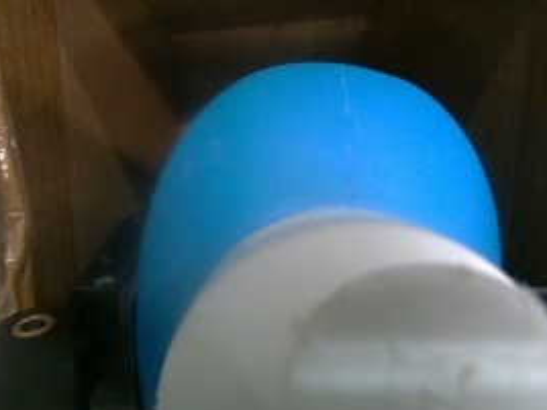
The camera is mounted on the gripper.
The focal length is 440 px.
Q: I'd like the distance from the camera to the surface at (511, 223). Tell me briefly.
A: The depth of the surface at (511, 223) is 0.090 m.
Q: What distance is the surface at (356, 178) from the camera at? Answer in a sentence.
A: The surface at (356, 178) appears at a camera distance of 0.081 m.
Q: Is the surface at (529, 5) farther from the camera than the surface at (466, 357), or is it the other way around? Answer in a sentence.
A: In terms of distance to the camera, between the surface at (529, 5) and the surface at (466, 357) the larger belongs to the surface at (529, 5).
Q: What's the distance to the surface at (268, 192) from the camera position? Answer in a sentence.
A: The surface at (268, 192) has a depth from the camera of 0.079 m.
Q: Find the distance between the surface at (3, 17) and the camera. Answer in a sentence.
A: In this image, the depth of the surface at (3, 17) is roughly 0.063 m.
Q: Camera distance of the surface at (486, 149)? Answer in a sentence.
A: Seen from the camera, the surface at (486, 149) lies at a depth of 0.098 m.
